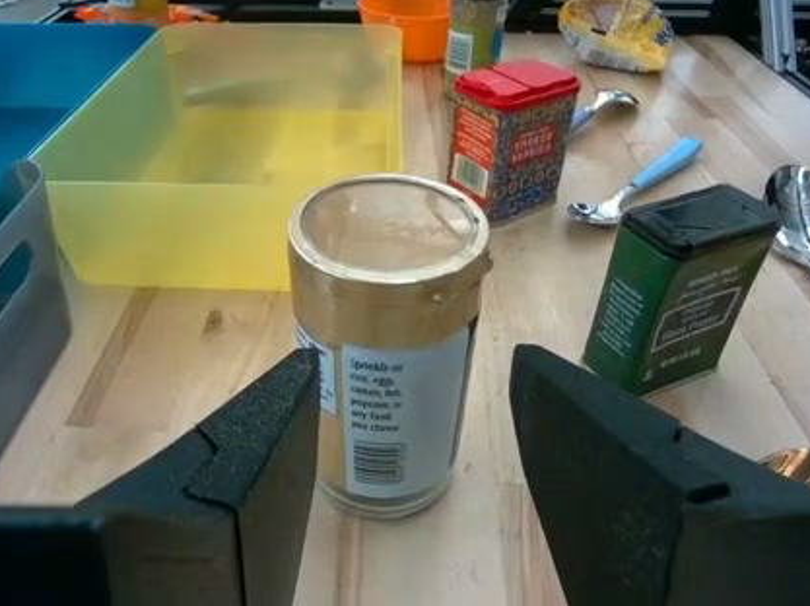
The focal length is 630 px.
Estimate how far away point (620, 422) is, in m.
0.075
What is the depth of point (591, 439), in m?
0.076
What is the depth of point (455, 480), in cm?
24.4
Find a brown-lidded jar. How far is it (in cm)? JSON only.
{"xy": [387, 344], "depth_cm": 17.4}
